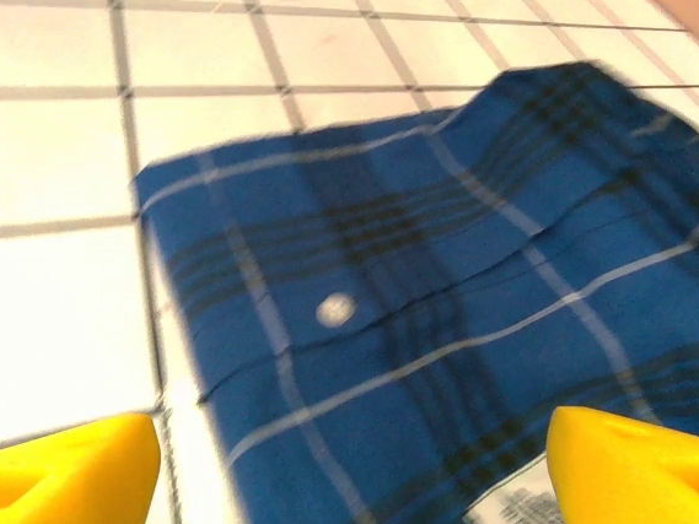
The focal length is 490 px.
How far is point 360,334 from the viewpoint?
0.197 meters

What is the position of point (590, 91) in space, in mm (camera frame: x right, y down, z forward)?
(120, -85, 242)

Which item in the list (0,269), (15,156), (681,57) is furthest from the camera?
(681,57)

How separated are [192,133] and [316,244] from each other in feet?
0.411

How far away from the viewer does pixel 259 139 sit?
0.796 feet

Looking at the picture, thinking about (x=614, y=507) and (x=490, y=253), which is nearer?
(x=614, y=507)

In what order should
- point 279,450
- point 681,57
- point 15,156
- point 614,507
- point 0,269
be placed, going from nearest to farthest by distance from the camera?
point 614,507
point 279,450
point 0,269
point 15,156
point 681,57

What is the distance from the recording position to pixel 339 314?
0.196 meters

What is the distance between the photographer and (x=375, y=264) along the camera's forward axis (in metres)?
0.213

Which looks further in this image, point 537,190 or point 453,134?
point 453,134

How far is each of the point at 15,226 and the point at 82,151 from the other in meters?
0.056

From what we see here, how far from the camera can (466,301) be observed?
0.215 m

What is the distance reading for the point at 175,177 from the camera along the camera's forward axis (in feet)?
0.740

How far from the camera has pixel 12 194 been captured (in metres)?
0.231

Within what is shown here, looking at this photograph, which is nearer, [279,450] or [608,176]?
[279,450]

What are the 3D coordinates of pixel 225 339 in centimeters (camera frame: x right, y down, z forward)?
(-4.7, 3.0, 18.5)

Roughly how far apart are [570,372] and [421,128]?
15.2 centimetres

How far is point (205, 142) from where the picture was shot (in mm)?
280

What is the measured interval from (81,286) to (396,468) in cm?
15.5

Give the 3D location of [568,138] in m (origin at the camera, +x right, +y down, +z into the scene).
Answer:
(0.106, -0.060, 0.235)

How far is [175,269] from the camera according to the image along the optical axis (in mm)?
200

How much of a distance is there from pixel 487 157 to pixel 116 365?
20.3cm

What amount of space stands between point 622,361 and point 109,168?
0.849 feet
